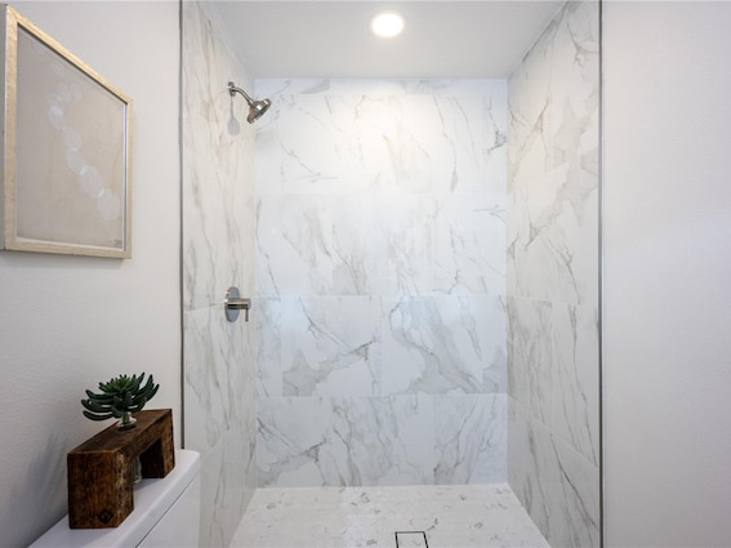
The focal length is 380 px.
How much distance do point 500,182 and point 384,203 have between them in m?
0.64

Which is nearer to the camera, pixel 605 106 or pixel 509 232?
pixel 605 106

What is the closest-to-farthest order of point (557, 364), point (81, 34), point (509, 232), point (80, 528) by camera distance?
1. point (80, 528)
2. point (81, 34)
3. point (557, 364)
4. point (509, 232)

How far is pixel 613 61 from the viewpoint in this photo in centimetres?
118

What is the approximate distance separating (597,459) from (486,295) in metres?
0.95

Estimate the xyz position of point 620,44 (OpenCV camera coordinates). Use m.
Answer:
(0.78, -0.70, 1.14)

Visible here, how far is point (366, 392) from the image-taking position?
2061 mm

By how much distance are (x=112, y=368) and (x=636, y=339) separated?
1417 millimetres

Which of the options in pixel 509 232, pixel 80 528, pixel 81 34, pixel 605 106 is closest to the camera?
pixel 80 528

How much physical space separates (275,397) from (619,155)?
6.10 feet

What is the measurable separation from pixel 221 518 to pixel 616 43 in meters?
2.24

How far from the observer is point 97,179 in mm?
898

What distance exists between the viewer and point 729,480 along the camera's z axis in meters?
0.80

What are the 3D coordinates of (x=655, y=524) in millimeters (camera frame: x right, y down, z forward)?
(783, 674, 1013)

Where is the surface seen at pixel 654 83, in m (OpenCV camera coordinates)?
(0.77, -0.51, 1.01)

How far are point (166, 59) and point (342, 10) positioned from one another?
2.39ft

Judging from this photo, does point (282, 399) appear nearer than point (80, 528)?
No

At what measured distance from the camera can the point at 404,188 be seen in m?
2.06

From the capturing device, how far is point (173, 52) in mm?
1271

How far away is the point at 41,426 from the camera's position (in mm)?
747

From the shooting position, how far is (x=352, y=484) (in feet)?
6.76

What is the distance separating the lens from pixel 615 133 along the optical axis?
1.17 metres

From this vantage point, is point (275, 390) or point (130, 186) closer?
point (130, 186)
